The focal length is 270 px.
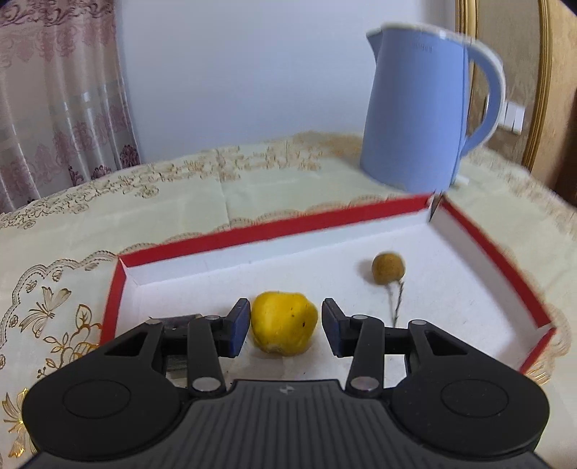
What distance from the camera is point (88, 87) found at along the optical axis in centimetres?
70.6

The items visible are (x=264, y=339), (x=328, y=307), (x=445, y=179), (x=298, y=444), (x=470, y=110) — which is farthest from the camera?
(x=470, y=110)

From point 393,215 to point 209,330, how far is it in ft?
0.722

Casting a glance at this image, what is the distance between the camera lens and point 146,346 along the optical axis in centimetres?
7.5

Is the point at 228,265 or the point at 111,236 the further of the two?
the point at 111,236

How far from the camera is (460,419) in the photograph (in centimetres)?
4.1

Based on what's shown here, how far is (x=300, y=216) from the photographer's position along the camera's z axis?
0.228m

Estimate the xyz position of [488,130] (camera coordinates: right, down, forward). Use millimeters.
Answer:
(281, -152, 274)

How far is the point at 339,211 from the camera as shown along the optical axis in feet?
0.777

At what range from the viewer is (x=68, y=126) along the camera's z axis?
2.253ft

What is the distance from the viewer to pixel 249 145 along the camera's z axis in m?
0.475

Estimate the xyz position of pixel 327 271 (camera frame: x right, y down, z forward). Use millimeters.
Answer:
(35, 26, 223)

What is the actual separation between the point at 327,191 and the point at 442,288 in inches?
7.47

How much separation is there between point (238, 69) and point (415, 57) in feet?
2.493

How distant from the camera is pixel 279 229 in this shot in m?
0.227

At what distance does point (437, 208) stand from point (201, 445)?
293 mm

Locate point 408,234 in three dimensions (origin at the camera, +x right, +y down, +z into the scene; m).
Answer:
(0.124, -0.005, 0.255)

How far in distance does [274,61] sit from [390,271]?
2.847 ft

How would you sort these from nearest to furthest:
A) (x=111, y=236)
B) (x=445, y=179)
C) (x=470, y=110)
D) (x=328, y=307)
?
(x=328, y=307) < (x=111, y=236) < (x=445, y=179) < (x=470, y=110)

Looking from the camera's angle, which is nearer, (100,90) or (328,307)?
(328,307)

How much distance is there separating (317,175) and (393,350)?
31.1cm

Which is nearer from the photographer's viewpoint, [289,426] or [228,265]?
[289,426]

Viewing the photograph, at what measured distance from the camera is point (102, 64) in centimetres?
73.1
